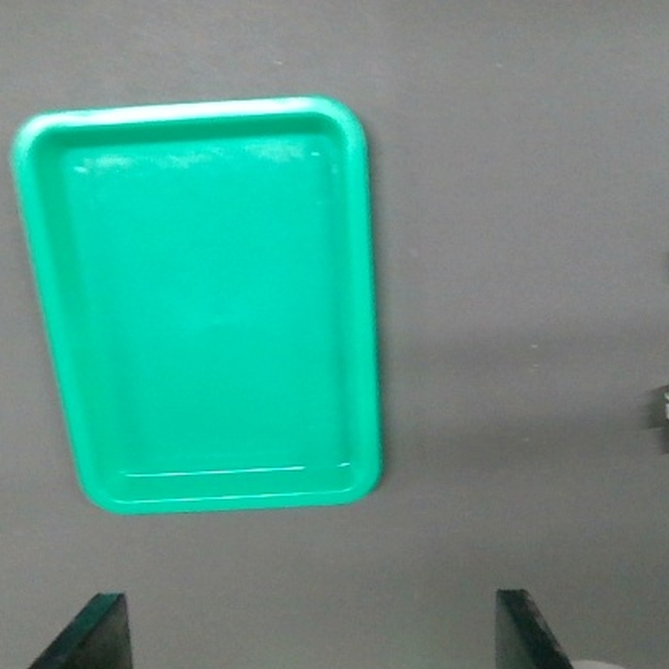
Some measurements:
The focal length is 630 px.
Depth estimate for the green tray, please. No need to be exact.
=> The depth of the green tray is 509 mm.
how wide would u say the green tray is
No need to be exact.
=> The green tray is roughly 266 mm across.
